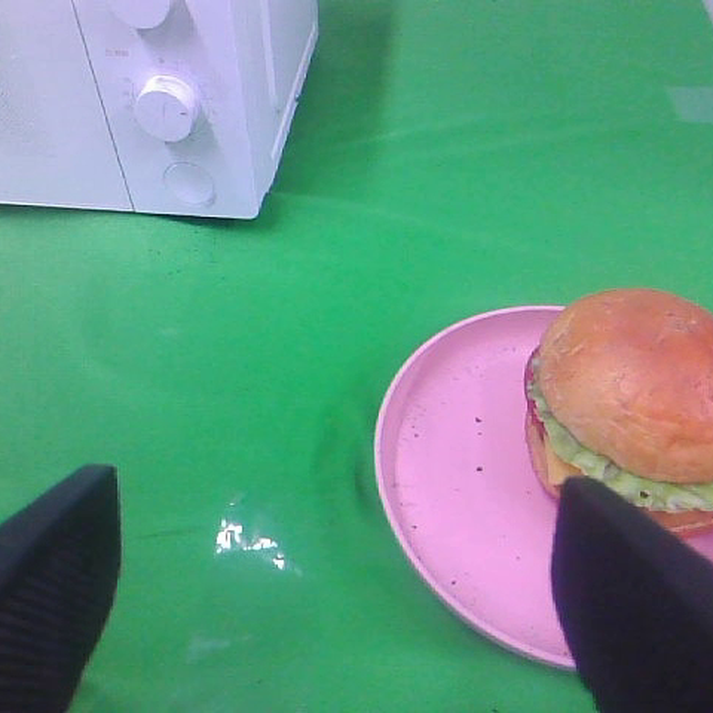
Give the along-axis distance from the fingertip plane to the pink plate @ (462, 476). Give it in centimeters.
26.4
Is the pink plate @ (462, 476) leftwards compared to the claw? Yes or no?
No
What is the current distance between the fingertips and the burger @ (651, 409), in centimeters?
25.5
